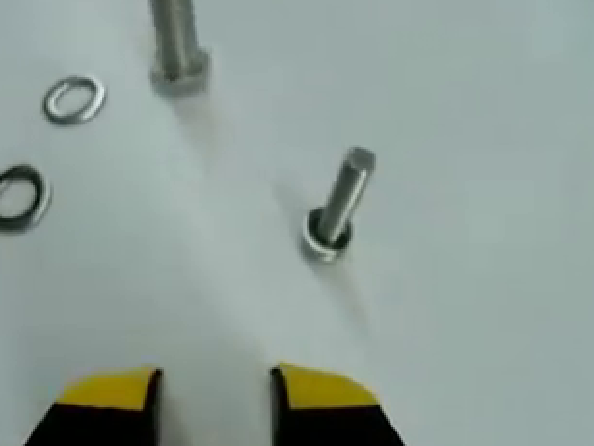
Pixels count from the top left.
Out of the small bolt at (336, 203) and the large bolt at (172, 26), which is closer in? Use a full sentence.
Answer: When the small bolt at (336, 203) and the large bolt at (172, 26) are compared by distance to the camera, the closer is the small bolt.
Depth to the surface at (6, 29), please. Use a full sentence.
Answer: The surface at (6, 29) lies at roughly 20.9 centimeters from the camera.
Report the depth value at the surface at (542, 78). Use a full sentence.
Answer: The distance between the camera and the surface at (542, 78) comes out to 25.3 centimeters.
Determine whether the surface at (527, 29) or the surface at (444, 143) is closer to the camera. Use a full sentence.
Answer: Between the surface at (527, 29) and the surface at (444, 143), the one more in the foreground is the surface at (444, 143).
Would you say the surface at (0, 103) lies more than 10 centimeters from where the camera is? Return a boolean.
Answer: true
Looking at this photo, what's the depth of the surface at (313, 190)? Use a full sentence.
Answer: The surface at (313, 190) appears at a camera distance of 18.0 centimeters.
What distance is the surface at (502, 230) from the camera at? Use a full sentence.
Answer: From the lens, the surface at (502, 230) is about 18.5 centimeters away.
